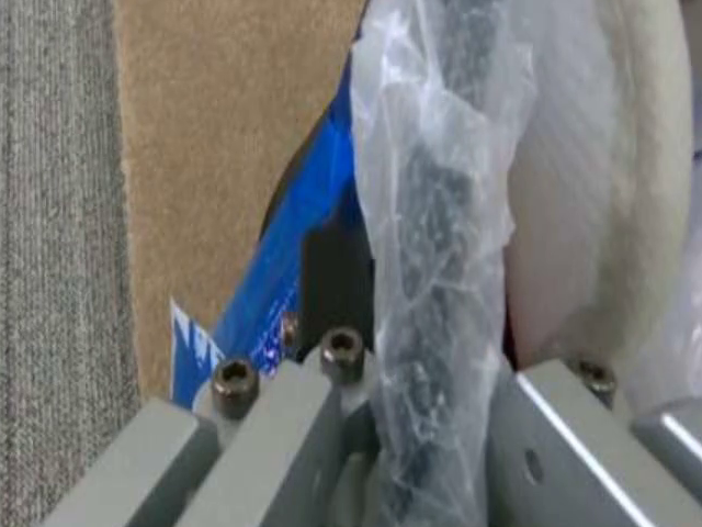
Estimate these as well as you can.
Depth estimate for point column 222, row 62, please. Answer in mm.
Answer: It's about 505 millimetres away.
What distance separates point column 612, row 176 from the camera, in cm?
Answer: That's 11.9 centimetres.
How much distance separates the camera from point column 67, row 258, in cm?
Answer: Estimated at 43.7 centimetres.
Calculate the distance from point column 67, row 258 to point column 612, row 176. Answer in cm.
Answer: About 43.5 centimetres, straight-line.
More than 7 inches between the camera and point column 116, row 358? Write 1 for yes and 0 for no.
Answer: 1
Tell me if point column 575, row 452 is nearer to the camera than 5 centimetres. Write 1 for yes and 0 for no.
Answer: 0
